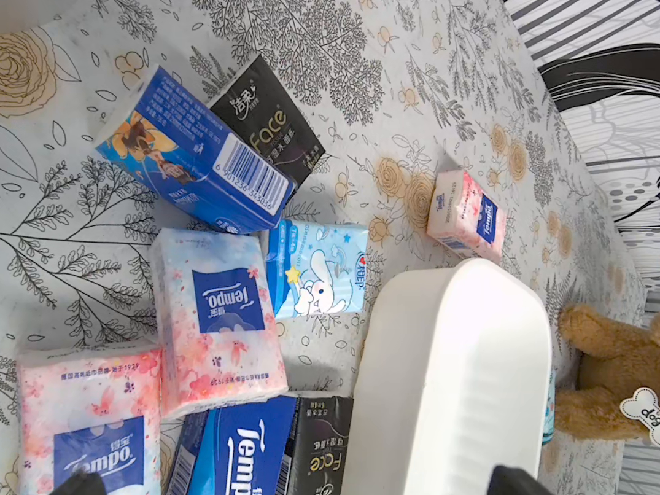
(1) Pulled directly away from the camera, would the corner pink packet @ 468,223 lead the way ahead of the barcode packet @ 178,149?
(A) no
(B) yes
Solution: (B)
(2) In the image, which direction should the barcode packet @ 178,149 be nudged to increase its distance from the rabbit packet @ 317,264, left or right?
(A) left
(B) right
Solution: (A)
(3) Tapping the corner pink packet @ 468,223 on its right side as the camera sees it: will that move the corner pink packet @ 468,223 away from the rabbit packet @ 317,264?
(A) no
(B) yes
Solution: (A)
(4) If I drag the corner pink packet @ 468,223 straight away from the barcode packet @ 178,149, which way does it move in the image, left or right?
(A) right
(B) left
Solution: (A)
